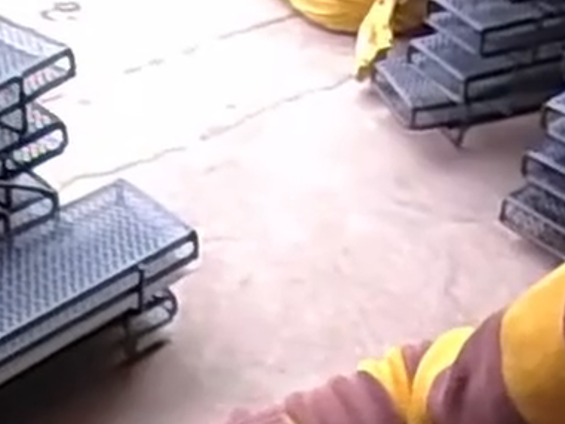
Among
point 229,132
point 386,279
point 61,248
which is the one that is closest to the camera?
point 61,248

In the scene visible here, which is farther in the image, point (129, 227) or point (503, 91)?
point (503, 91)

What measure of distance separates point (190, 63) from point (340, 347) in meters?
0.703

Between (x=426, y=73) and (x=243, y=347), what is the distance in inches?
20.26

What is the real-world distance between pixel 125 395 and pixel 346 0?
3.001 feet

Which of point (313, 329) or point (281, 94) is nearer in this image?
point (313, 329)

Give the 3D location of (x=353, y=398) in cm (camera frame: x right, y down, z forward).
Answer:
(2.4, 6.4, 39.4)

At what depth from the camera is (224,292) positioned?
151.5 cm

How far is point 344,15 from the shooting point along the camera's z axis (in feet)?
6.746

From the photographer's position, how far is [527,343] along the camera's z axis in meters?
0.336

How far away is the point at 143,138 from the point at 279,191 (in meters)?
0.261

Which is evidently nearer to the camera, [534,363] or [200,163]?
[534,363]

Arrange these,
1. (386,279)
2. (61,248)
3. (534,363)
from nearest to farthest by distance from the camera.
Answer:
(534,363), (61,248), (386,279)

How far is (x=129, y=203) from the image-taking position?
4.661ft

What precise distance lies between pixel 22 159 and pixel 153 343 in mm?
274

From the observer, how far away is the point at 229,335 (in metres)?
1.460

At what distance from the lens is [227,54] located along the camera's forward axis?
2001 mm

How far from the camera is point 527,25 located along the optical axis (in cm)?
164.0

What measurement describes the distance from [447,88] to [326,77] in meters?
0.366

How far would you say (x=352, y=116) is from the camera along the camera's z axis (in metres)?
1.869

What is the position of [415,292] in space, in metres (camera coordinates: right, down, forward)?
(0.181, 0.109, 1.560)

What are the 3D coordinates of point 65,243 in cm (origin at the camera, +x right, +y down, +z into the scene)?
(-26.0, 3.8, 139.2)

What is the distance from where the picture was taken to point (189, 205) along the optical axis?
1.641m
